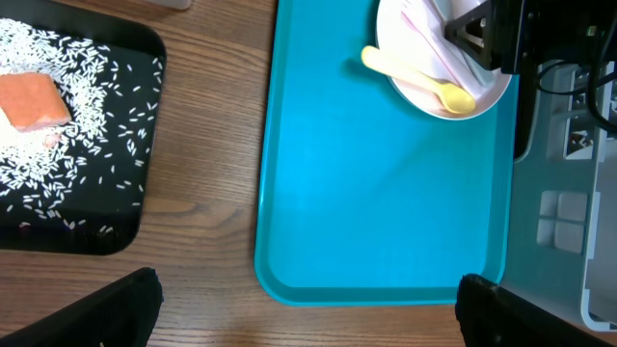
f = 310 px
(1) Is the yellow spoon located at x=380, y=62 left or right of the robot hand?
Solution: That's right.
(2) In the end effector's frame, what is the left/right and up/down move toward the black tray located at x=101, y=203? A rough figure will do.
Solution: To center the black tray located at x=101, y=203 on the tool axis, the gripper moves 18 cm left and 7 cm down.
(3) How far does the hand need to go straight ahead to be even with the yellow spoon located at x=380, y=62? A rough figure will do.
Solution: Looks like 26 cm.
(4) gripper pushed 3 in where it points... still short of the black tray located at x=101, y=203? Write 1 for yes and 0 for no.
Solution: 1
